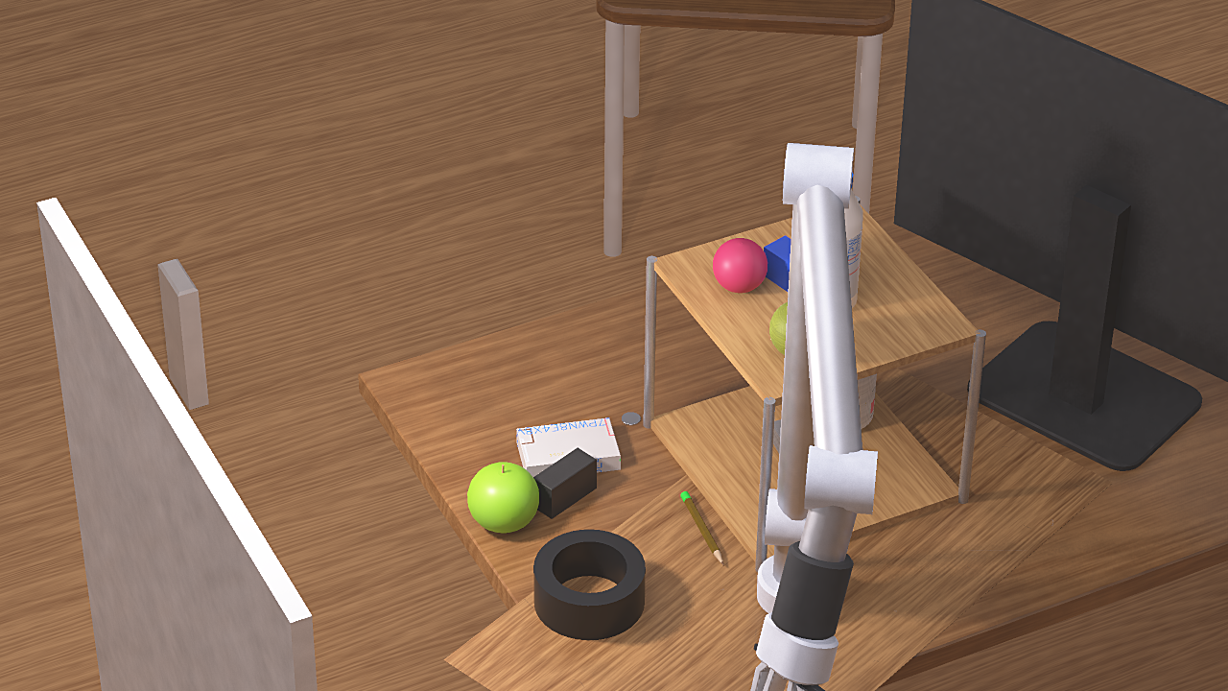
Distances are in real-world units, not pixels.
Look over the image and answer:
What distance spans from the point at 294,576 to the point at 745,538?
1204 mm

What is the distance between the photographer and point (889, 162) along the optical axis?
5.081 meters

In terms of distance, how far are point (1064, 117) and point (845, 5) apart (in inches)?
53.59

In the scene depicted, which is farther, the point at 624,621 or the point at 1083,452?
the point at 1083,452

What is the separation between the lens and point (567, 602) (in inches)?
123.17

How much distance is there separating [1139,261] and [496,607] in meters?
1.279

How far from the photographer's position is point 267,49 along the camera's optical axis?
5.321 meters

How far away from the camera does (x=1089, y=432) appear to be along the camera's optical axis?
3398 mm

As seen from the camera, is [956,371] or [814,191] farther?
[956,371]

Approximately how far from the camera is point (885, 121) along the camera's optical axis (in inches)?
203.62

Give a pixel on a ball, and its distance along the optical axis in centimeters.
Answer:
(740, 265), 319.1 centimeters

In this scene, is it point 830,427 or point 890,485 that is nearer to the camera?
point 830,427

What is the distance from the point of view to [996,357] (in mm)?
3497

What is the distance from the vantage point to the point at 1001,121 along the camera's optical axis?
10.928 feet

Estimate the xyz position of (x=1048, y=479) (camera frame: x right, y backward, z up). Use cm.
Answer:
(46.5, -335.2, -14.3)

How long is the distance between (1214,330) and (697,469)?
0.562 meters

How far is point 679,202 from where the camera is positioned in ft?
16.373

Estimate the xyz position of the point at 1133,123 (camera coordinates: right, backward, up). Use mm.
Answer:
(533, -3212, 228)
